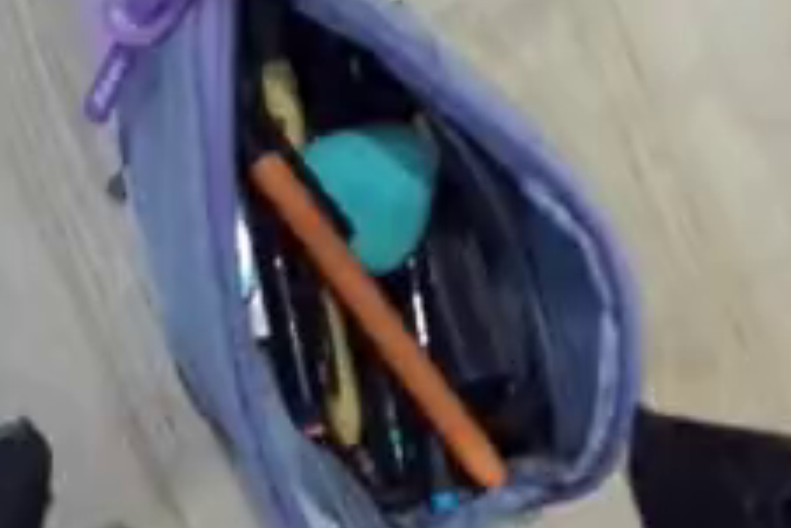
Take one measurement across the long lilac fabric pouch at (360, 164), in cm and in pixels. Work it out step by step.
Real size ~ 9.5 cm
Opposite edges: (152, 281), (491, 92)
Apparent size = sqrt((491 - 152)**2 + (281 - 92)**2) = 388 px
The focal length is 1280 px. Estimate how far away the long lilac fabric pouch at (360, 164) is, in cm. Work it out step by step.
Depth = focal length * real size / apparent size = 1280 * 9.5 / 388 = 31.3 cm
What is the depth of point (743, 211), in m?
0.422
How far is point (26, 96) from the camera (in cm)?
38.6
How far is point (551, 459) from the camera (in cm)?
33.2
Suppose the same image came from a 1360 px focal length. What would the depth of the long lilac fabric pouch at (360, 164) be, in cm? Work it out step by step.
Depth = focal length * real size / apparent size = 1360 * 9.5 / 388 = 33.3 cm
